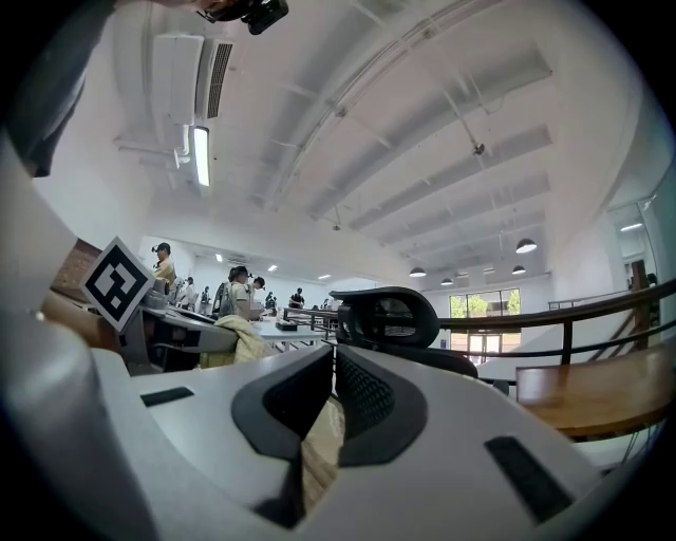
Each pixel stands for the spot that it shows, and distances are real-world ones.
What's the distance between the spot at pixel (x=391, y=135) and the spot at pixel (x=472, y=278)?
Around 567.7 centimetres.
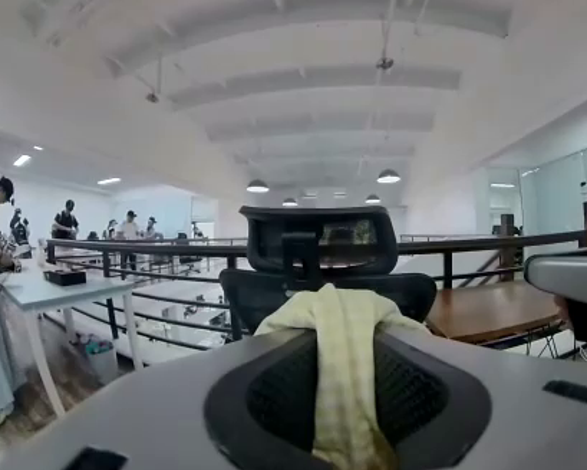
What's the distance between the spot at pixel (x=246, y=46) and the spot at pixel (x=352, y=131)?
Around 279.9 centimetres.
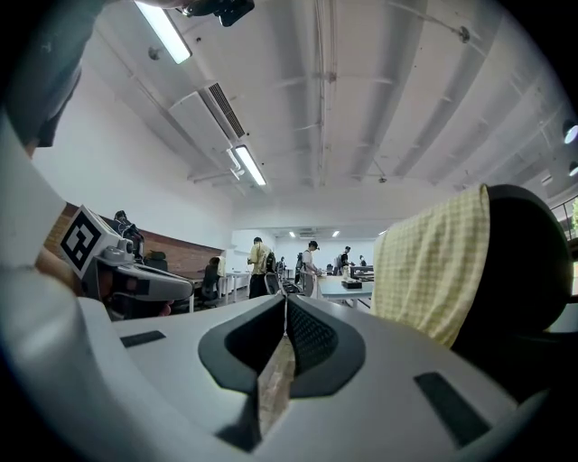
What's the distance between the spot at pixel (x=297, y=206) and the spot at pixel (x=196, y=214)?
Around 287.8 centimetres.
